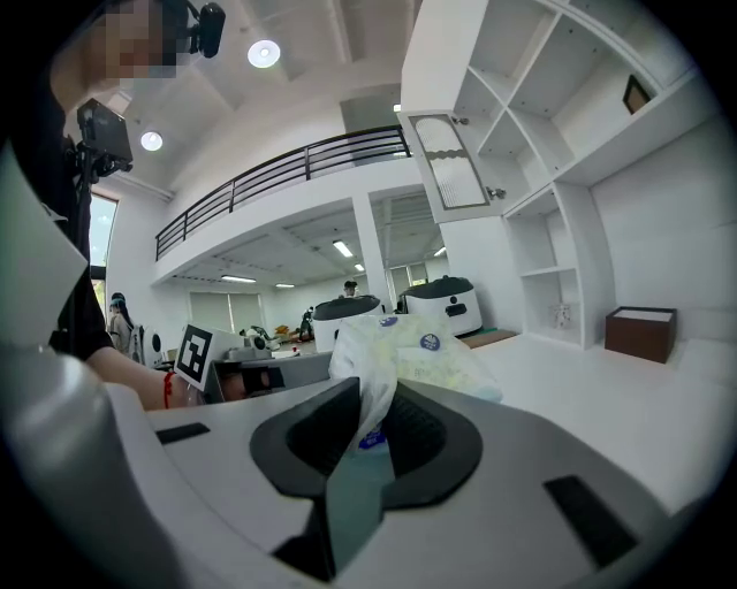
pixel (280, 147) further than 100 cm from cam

Yes

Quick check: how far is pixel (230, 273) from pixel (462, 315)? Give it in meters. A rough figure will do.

5.46 m

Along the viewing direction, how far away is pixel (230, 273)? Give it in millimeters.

4078 mm

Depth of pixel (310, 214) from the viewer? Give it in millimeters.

2230 mm

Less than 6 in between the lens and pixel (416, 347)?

Yes

